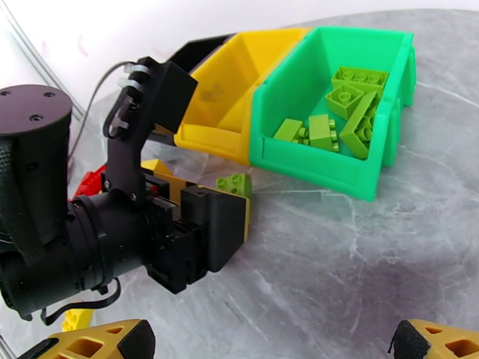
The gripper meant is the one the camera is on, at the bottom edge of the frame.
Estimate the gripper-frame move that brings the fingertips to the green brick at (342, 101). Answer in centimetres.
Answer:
Move 7.3 centimetres to the right, 4.6 centimetres up and 23.9 centimetres forward.
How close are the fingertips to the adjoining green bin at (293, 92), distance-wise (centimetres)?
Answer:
About 24.2 centimetres straight-line.
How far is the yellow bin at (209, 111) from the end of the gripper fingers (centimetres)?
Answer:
It's 31.4 centimetres.
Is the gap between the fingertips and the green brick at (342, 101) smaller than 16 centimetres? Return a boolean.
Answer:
False
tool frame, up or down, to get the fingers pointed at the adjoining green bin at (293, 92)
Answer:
You'd move up.
